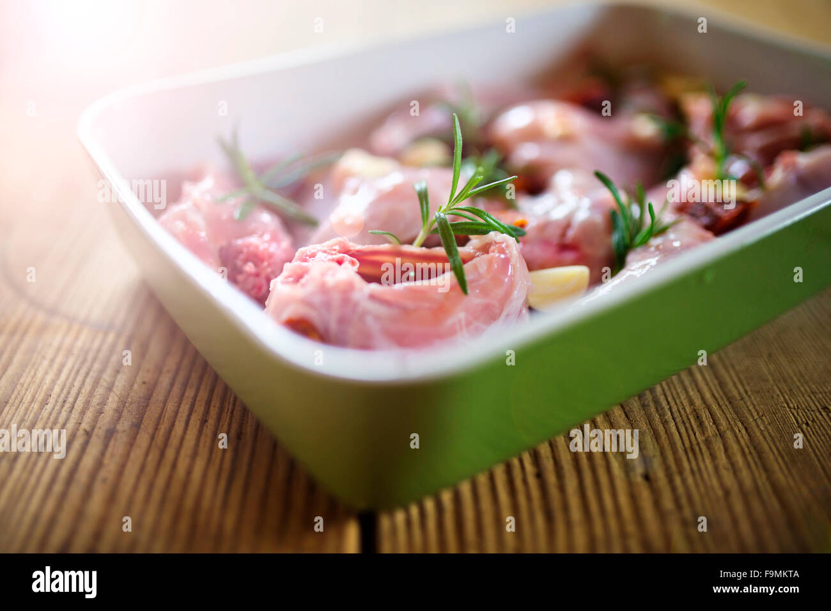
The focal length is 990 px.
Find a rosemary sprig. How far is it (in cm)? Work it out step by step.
Pixel: (458, 210)
Endpoints: (458, 116), (459, 286)
Apparent size = √((459 - 458)² + (286 - 116)²) = 170 px
True size ≈ 5.6 cm
Distance = focal length × true size / apparent size = 990 × 5.6 / 170 = 32.6 cm
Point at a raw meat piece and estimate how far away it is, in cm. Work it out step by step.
Pixel: (398, 305)
Endpoints: (268, 300), (528, 285)
Apparent size = √((528 - 268)² + (300 - 285)²) = 260 px
True size ≈ 8.0 cm
Distance = focal length × true size / apparent size = 990 × 8.0 / 260 = 30.5 cm
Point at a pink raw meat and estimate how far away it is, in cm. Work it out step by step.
Pixel: (578, 141)
Endpoints: (489, 130), (664, 153)
Apparent size = √((664 - 489)² + (153 - 130)²) = 177 px
True size ≈ 8.4 cm
Distance = focal length × true size / apparent size = 990 × 8.4 / 177 = 47.0 cm
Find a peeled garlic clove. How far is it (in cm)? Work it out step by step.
Pixel: (362, 166)
Endpoints: (332, 169), (397, 163)
Apparent size = √((397 - 332)² + (169 - 163)²) = 65 px
True size ≈ 2.8 cm
Distance = focal length × true size / apparent size = 990 × 2.8 / 65 = 42.6 cm
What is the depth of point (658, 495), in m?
0.32
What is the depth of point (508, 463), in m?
0.33
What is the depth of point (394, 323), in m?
0.30
